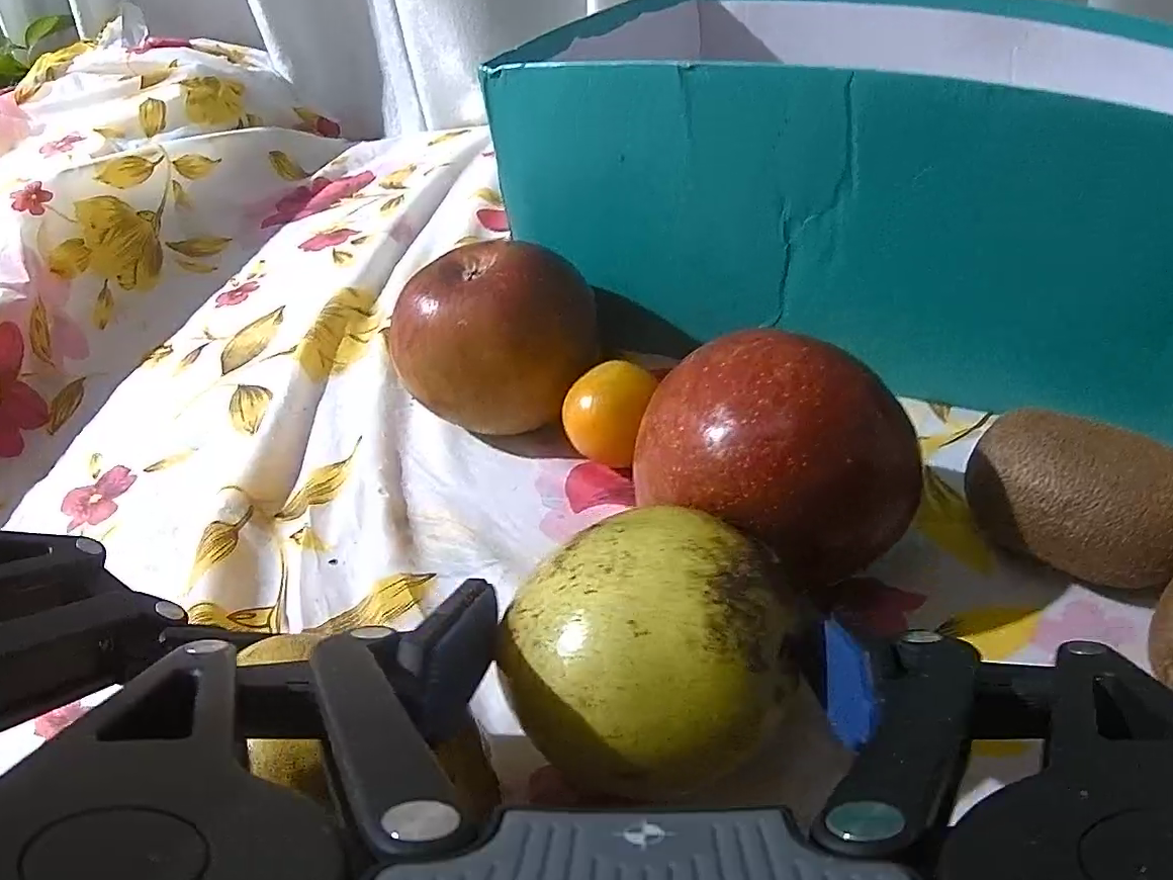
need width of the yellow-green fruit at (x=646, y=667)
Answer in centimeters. Maybe 4.8 cm.
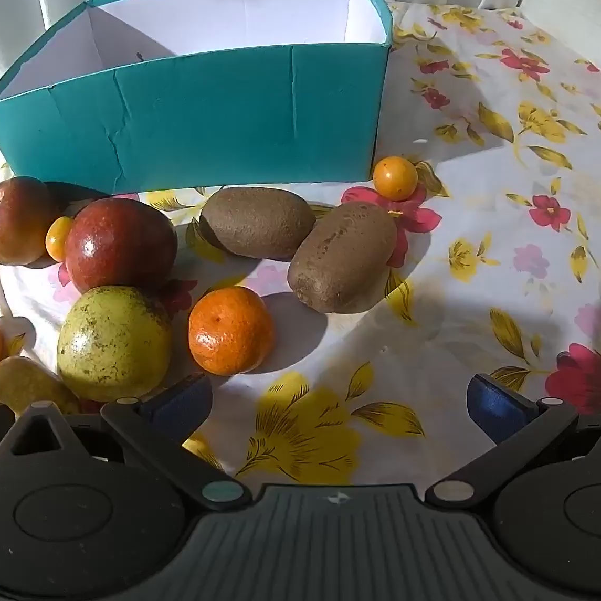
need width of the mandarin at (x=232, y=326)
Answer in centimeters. Maybe 4.2 cm.
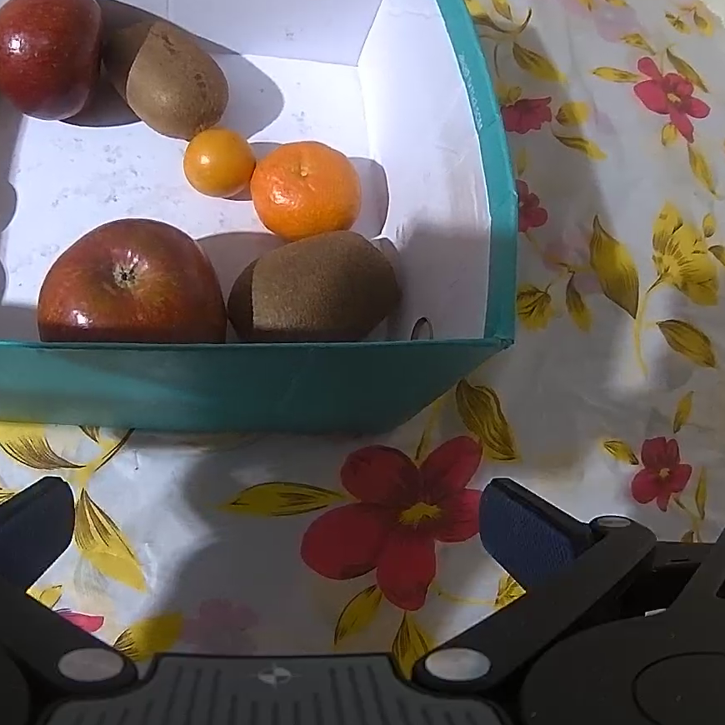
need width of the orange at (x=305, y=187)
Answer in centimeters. Maybe 4.5 cm.
